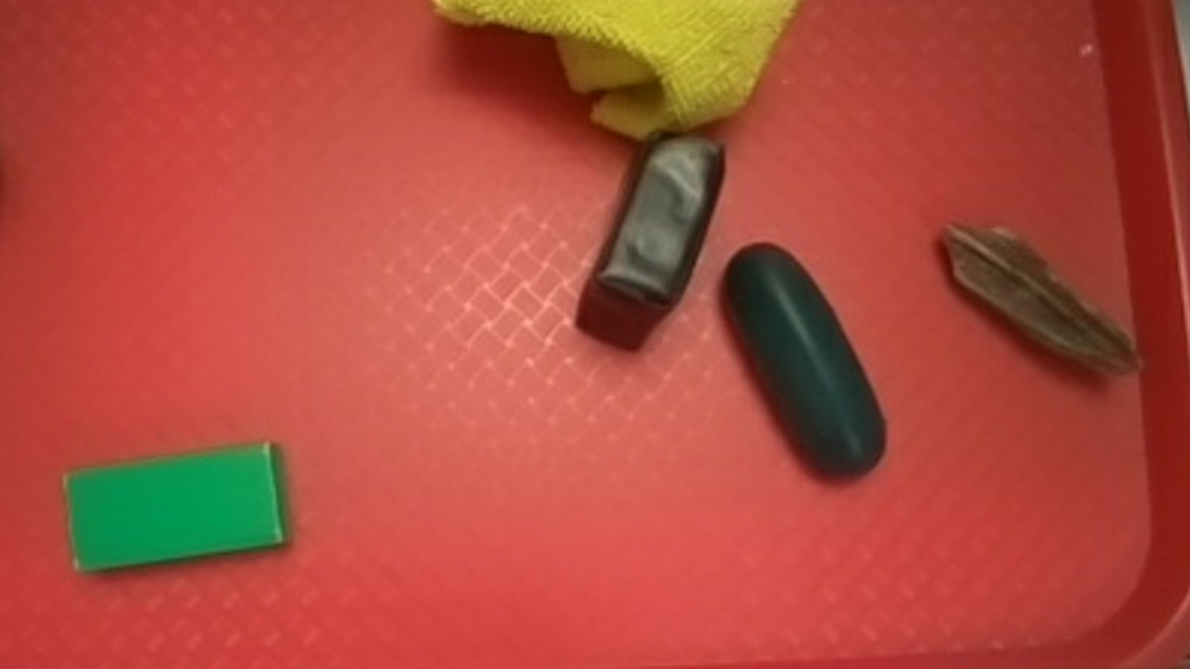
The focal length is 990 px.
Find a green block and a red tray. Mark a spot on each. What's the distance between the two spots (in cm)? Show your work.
Green block: at (157, 511), depth: about 29.6 cm
Red tray: at (298, 211), depth: about 31.3 cm
Difference across the image: about 10.2 cm
Depth difference = 31.3 - 29.6 = 1.7 cm
Distance = sqrt(difference across the image^2 + depth difference^2) = sqrt(10.2^2 + 1.7^2) = 10.3 cm
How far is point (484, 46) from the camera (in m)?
0.32
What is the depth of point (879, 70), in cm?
31.9
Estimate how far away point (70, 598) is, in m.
0.30
